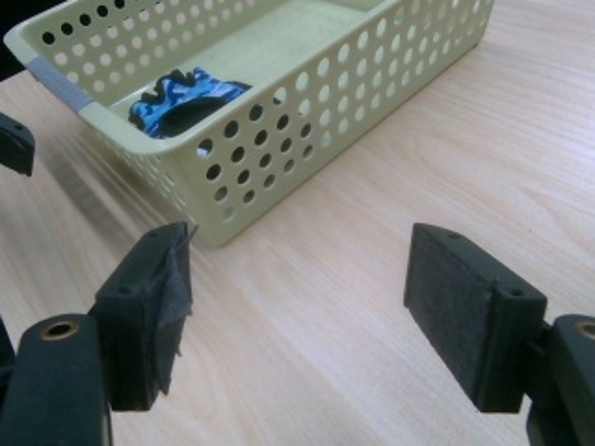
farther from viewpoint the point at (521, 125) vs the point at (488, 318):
point at (521, 125)
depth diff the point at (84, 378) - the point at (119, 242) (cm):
-18.5
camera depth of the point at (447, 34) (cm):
27.3
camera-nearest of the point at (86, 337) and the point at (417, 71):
point at (86, 337)
